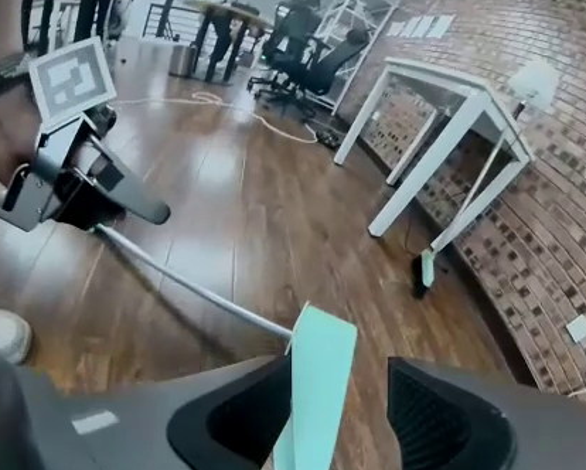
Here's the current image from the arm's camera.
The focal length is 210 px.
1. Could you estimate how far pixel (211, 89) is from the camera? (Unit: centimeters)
180.5 centimeters.
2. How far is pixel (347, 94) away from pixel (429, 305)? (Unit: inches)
124.6 inches.
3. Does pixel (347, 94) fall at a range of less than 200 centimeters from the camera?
Nope.
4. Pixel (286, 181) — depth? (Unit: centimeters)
100.3 centimeters.
